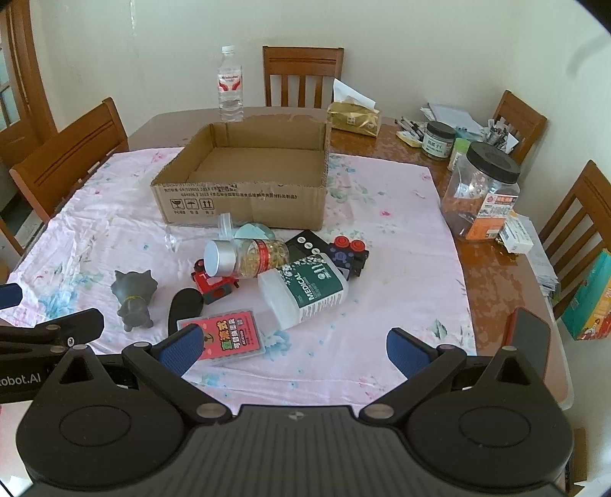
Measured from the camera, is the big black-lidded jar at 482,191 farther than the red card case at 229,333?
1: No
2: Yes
2
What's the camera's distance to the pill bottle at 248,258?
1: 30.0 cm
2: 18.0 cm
1
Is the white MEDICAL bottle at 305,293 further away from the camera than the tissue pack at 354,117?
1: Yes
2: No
2
